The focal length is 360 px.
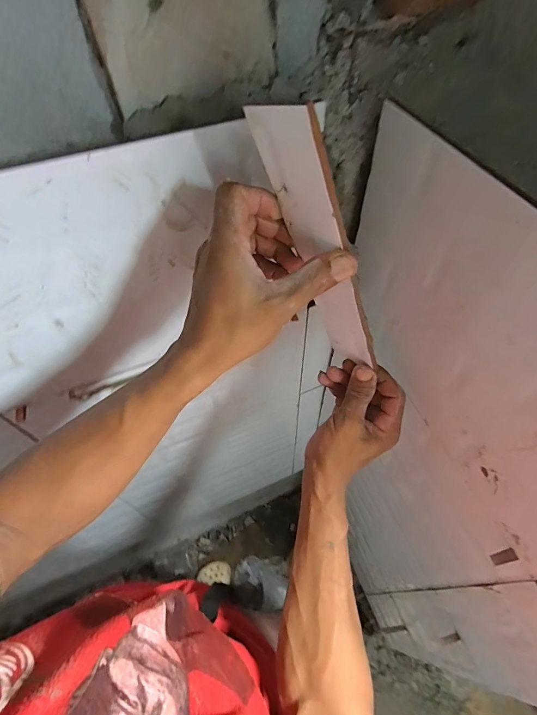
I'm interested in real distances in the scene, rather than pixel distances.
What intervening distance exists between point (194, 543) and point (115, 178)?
4.306 feet

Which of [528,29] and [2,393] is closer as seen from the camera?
[528,29]

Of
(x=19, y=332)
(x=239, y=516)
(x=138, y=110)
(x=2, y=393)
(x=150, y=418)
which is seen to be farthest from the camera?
(x=239, y=516)

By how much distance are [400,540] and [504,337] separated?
44.9 cm

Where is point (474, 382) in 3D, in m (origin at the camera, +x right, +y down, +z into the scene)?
(0.178, 0.022, 0.314)

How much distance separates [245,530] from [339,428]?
1108 mm

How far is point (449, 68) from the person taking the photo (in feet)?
1.095

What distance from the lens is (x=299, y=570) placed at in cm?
36.2

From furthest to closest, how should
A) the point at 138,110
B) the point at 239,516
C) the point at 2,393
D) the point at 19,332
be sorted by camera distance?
the point at 239,516
the point at 2,393
the point at 19,332
the point at 138,110

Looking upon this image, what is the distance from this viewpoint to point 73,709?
0.191m

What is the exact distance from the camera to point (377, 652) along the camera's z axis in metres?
1.107

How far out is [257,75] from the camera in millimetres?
316

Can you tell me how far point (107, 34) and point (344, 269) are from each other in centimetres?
23.9

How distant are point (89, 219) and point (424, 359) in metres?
0.334

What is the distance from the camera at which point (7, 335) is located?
342 mm

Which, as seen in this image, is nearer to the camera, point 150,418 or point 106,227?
point 150,418

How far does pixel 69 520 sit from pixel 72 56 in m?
0.364

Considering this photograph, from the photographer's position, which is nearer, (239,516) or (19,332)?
(19,332)

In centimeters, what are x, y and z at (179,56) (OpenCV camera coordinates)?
(-6.9, -23.5, 28.2)

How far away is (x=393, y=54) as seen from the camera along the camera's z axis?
1.112 ft

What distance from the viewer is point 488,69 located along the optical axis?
0.317 meters

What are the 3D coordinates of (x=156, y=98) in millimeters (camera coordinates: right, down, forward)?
(-91, -210, 294)

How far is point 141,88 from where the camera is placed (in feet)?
0.934
